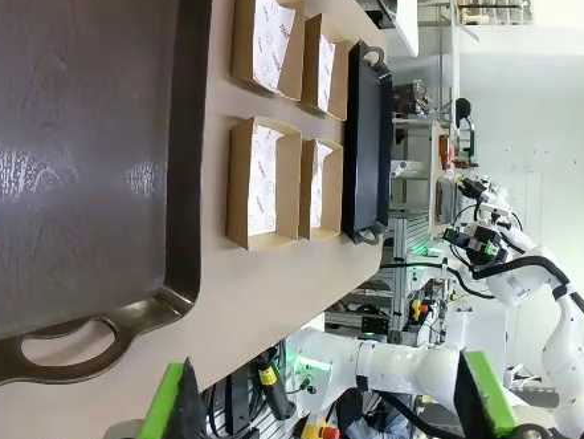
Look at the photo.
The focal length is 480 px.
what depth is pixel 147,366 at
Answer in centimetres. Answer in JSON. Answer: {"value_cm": 40.3}
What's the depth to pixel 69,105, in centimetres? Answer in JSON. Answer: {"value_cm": 30.7}
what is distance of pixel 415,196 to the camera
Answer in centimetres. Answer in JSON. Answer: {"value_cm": 269.6}
